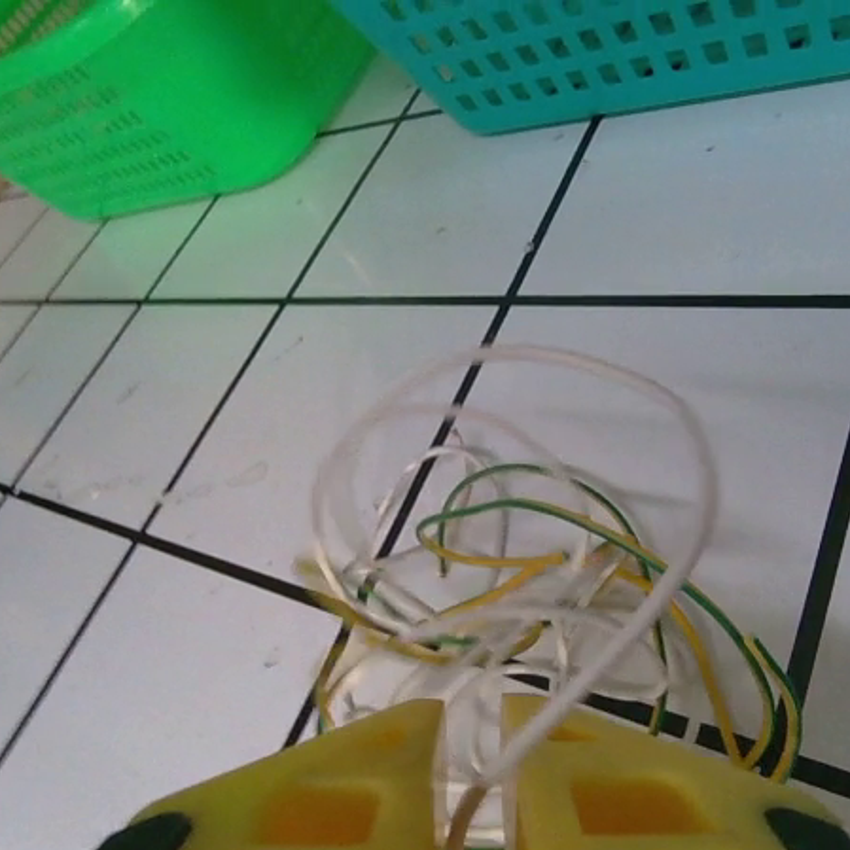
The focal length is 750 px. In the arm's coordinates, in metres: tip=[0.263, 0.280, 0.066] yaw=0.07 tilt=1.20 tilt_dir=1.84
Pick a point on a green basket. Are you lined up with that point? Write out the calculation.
Green basket: at (97, 133)
Going straight down, the gripper lands at: (615, 832)
Error right in the picture ≈ -0.165 m
Error up in the picture ≈ 0.282 m
Picture right, in the arm's axes = (cos(yaw), sin(yaw)) = (cos(0.07), sin(0.07)) = (0.998, 0.070)
Picture up, in the arm's axes = (-sin(yaw), cos(yaw)) = (-0.070, 0.998)
Move = error right · picture right + error up · picture up = -0.165 · (0.998, 0.070) + 0.282 · (-0.070, 0.998) = (-0.184, 0.270) m
New position = tip + move = (0.263, 0.280) + (-0.184, 0.270) = (0.079, 0.550) m
Length of the move = √((-0.184)² + 0.270²) = 0.327 m
Lined up (within 0.02 m)? 0.327 ≥ 0.02, so no
